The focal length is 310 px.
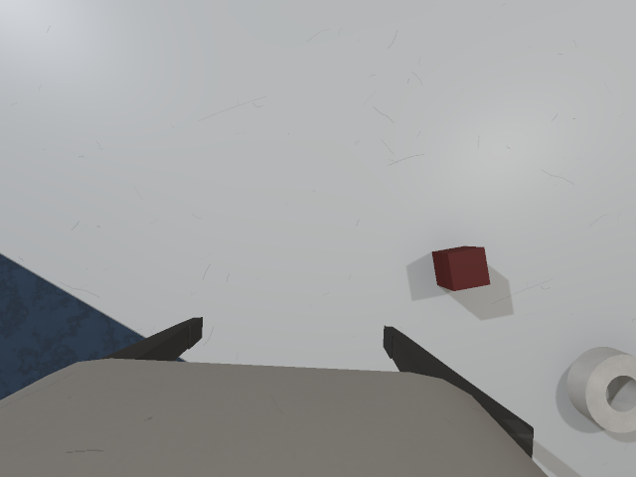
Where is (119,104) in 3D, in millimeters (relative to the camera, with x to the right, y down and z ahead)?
(-168, -113, 262)

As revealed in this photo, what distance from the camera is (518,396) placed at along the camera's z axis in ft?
0.928

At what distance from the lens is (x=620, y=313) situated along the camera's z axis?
288 millimetres

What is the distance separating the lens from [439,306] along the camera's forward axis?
0.278 m

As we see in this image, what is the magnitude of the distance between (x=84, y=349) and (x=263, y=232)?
115.8cm

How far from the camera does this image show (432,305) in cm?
27.8

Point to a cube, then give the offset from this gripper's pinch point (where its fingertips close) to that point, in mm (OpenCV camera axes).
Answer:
(461, 267), offset (127, -22, 95)

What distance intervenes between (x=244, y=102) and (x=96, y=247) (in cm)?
17.7

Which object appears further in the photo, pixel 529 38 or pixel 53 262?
pixel 529 38

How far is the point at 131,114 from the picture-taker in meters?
0.262

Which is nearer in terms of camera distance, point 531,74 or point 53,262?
point 53,262

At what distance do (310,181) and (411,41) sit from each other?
0.507ft

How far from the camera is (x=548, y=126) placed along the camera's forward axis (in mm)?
283

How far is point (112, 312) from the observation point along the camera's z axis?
0.263m

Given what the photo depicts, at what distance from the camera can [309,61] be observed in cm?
27.0

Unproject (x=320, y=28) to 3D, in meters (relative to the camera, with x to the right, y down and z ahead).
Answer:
(0.002, -0.184, 0.271)

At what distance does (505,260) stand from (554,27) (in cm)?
21.8
